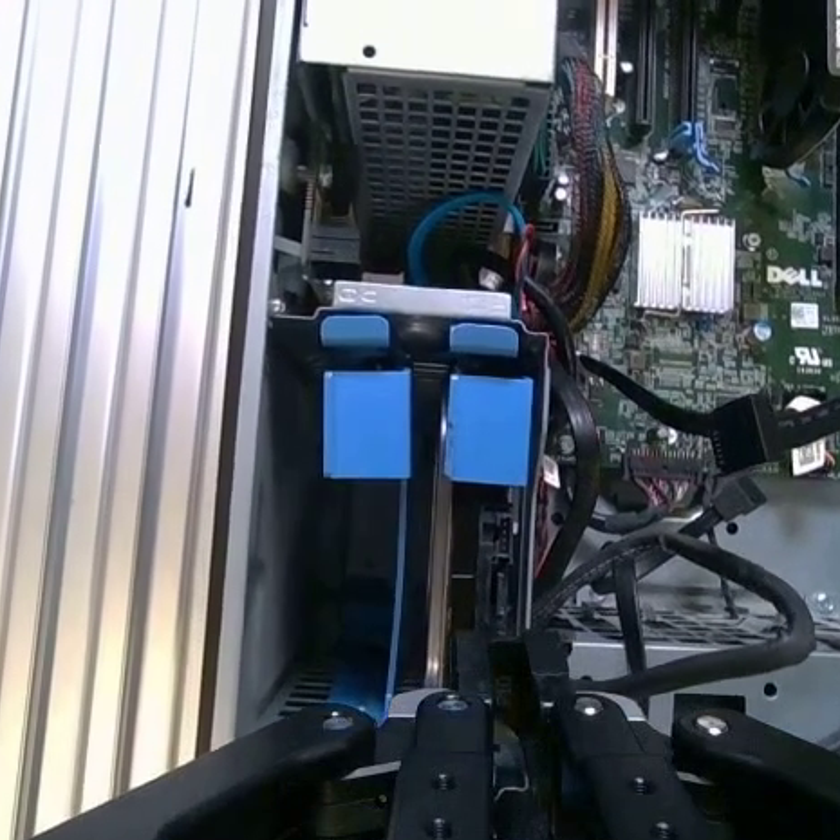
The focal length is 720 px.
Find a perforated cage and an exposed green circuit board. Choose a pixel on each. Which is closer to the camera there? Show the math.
Perforated cage: pixel (436, 140), depth ≈ 20.4 cm
Exposed green circuit board: pixel (696, 360), depth ≈ 31.8 cm
Depths: 20.4 < 31.8
Answer: perforated cage
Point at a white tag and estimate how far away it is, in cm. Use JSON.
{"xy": [804, 315], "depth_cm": 32.2}
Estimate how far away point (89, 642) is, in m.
0.313
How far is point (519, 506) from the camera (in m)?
0.183
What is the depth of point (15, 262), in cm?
32.6
